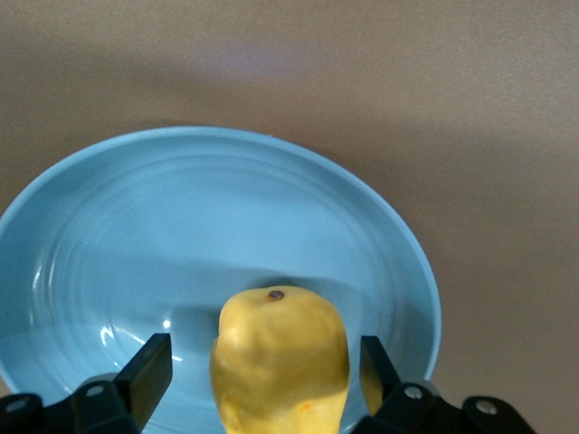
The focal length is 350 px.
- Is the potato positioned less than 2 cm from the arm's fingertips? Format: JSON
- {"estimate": false}
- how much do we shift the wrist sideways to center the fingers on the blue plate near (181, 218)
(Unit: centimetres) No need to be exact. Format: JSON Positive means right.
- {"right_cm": -4}
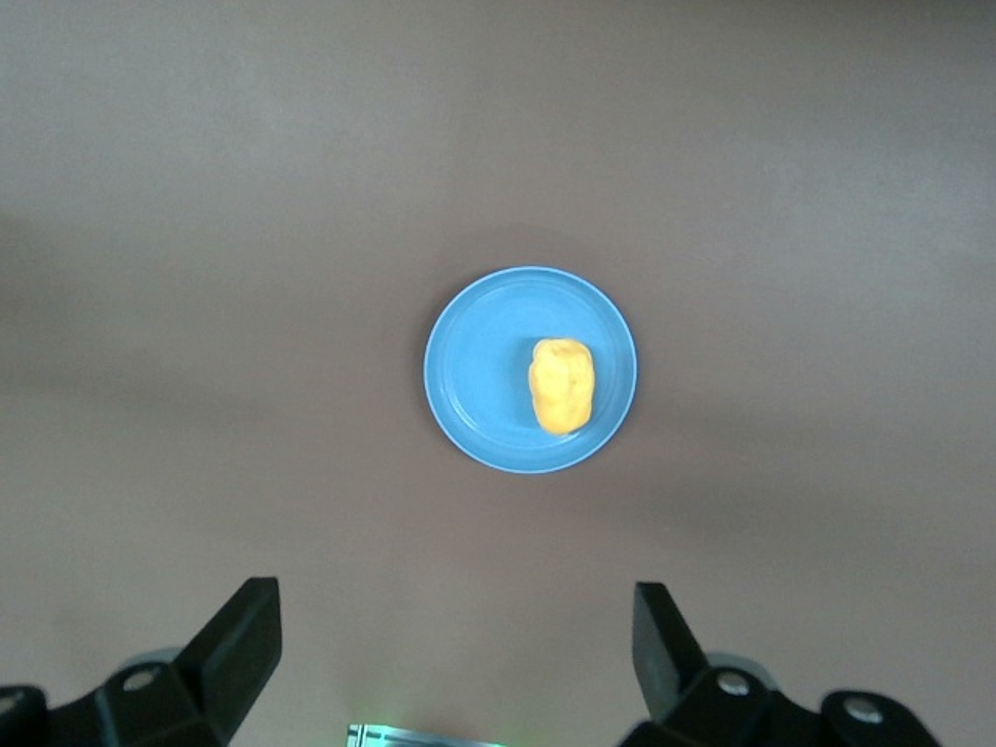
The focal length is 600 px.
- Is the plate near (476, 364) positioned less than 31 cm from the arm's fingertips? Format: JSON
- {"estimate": false}
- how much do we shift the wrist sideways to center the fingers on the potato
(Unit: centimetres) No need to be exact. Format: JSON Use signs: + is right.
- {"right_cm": 7}
